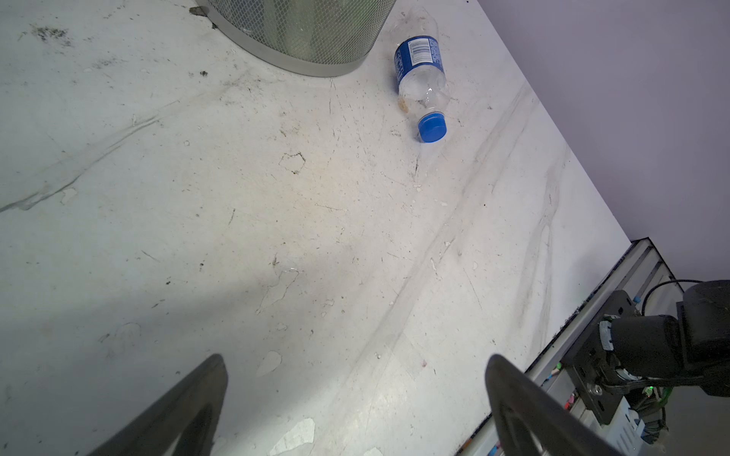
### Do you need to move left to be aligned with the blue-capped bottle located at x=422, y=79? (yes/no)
no

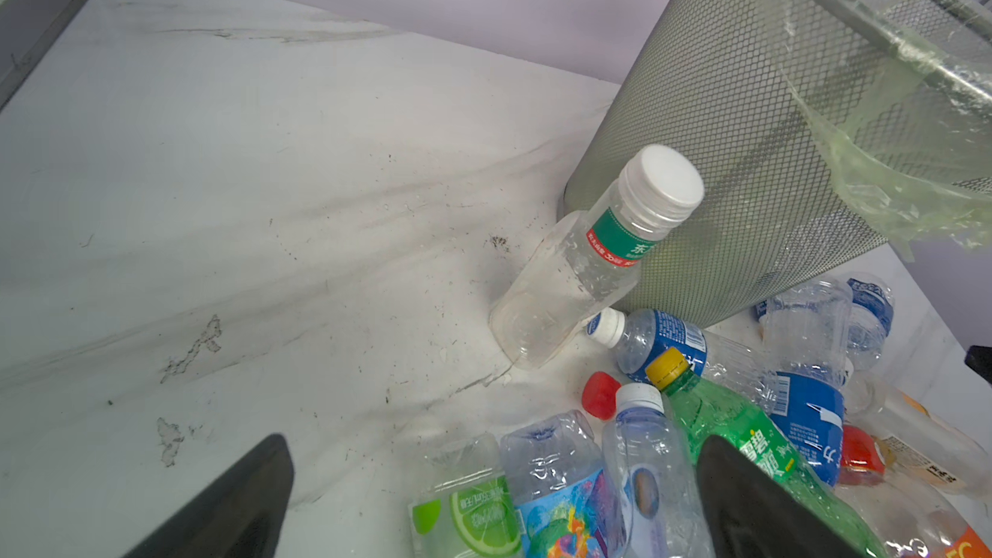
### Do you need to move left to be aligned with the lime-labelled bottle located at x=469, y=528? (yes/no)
yes

